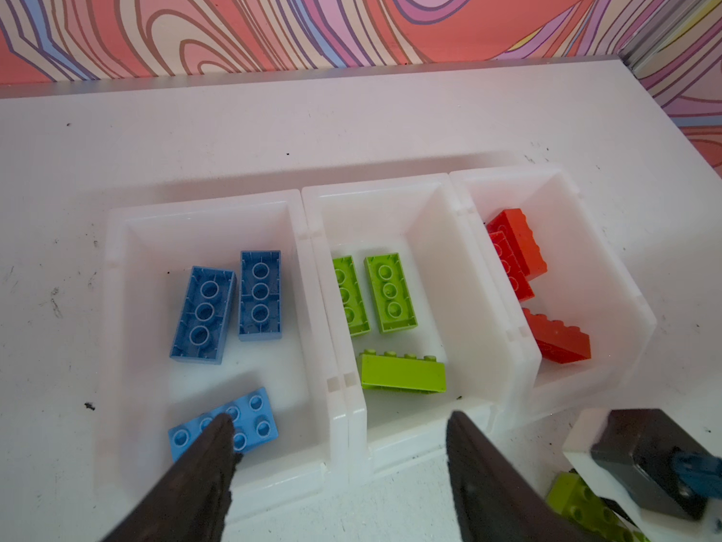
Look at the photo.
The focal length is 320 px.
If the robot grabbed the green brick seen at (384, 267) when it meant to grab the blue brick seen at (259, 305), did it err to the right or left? right
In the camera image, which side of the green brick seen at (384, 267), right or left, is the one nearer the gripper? left
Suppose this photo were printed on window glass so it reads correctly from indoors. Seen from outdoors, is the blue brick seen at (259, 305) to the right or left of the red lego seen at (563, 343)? right
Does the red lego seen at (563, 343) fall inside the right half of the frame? yes
